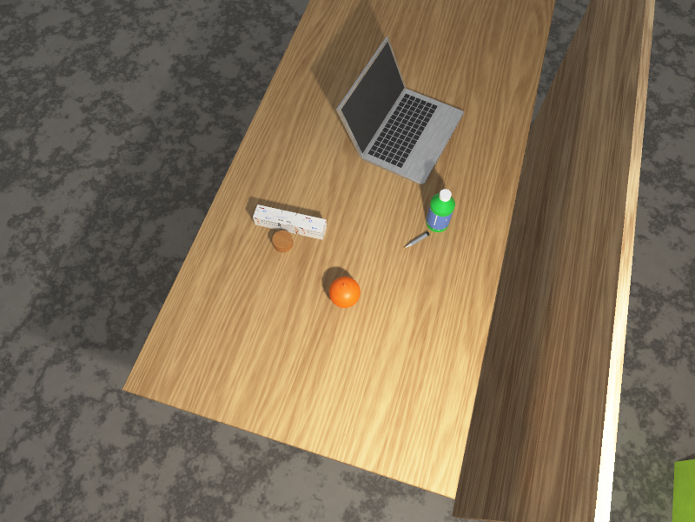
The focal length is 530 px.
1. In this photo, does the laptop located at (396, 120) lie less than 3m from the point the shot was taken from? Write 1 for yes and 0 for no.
1
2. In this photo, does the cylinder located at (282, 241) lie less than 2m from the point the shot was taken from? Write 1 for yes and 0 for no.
1
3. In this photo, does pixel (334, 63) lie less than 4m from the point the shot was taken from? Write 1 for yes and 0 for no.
1
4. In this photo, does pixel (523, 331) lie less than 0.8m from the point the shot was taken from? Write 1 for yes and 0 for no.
0
